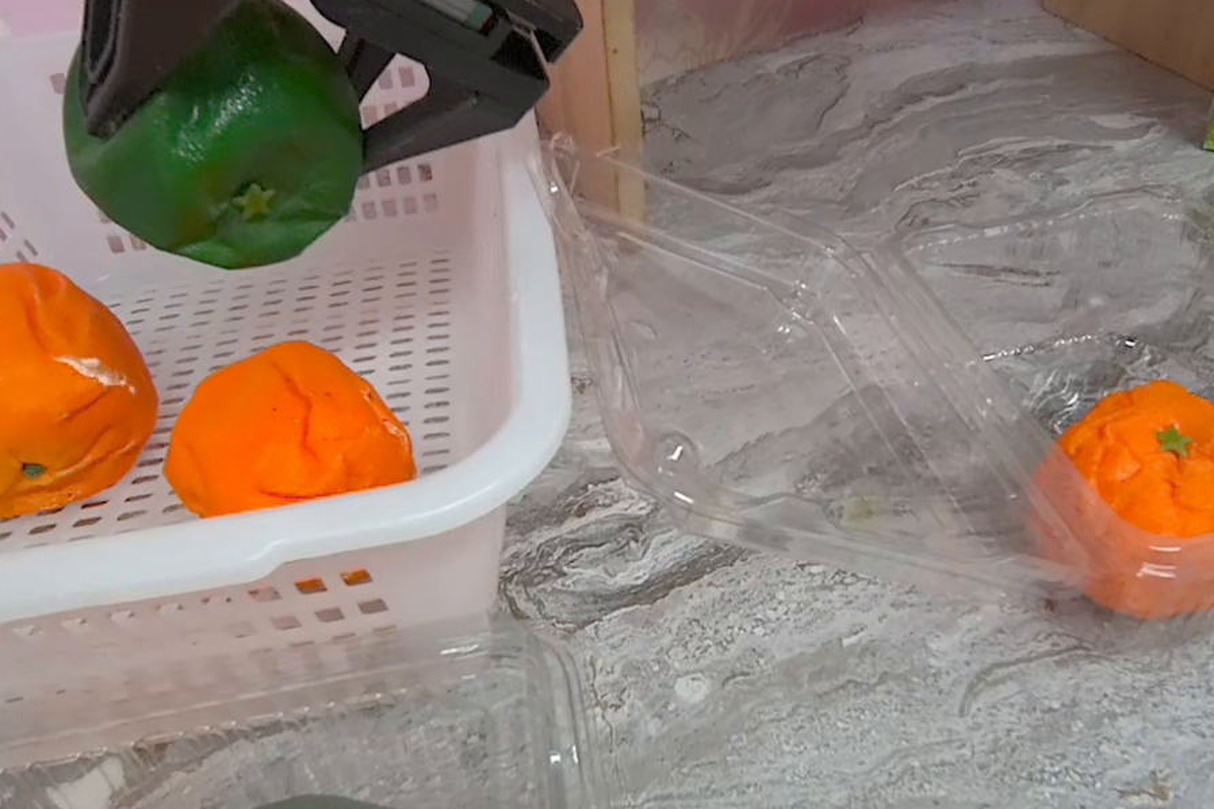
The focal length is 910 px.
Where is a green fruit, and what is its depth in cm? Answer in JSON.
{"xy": [223, 175], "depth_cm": 25.3}
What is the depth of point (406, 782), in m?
0.26
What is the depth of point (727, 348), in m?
0.40
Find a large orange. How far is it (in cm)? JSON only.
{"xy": [25, 372], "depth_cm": 29.8}
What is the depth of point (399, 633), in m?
0.25
